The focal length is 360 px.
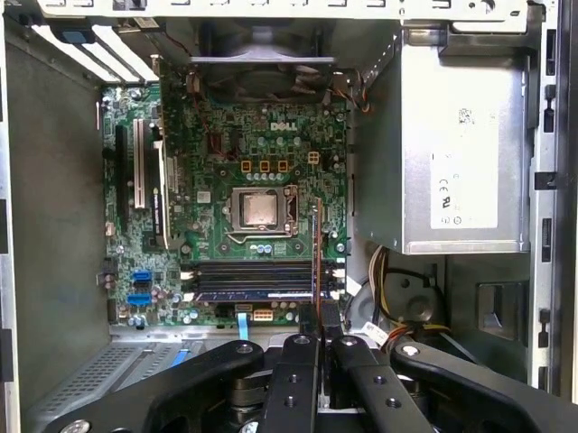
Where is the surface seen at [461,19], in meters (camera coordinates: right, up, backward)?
(0.100, 0.116, -0.204)

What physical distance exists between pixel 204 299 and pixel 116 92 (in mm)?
225

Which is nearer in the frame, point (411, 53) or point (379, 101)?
point (411, 53)

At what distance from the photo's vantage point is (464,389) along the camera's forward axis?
0.091 meters

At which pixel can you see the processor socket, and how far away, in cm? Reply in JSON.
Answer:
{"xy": [257, 209], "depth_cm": 35.9}

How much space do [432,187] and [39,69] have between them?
0.302 metres

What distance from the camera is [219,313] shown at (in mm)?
358

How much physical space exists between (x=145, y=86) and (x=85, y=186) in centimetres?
11.5

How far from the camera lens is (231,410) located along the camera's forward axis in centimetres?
10.5

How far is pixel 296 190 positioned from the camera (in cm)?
36.0

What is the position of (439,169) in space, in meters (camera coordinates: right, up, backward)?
(0.093, 0.032, -0.222)

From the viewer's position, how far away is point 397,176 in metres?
0.231

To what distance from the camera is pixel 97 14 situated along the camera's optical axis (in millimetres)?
198

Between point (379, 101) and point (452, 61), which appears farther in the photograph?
point (379, 101)

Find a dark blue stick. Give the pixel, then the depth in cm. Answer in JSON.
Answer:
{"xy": [254, 295], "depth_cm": 34.6}

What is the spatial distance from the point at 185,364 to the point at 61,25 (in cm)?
23.0

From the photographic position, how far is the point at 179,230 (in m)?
0.317

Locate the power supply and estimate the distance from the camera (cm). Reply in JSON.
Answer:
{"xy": [452, 162], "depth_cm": 22.2}

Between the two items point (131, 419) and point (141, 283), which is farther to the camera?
point (141, 283)

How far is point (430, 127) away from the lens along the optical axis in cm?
22.1
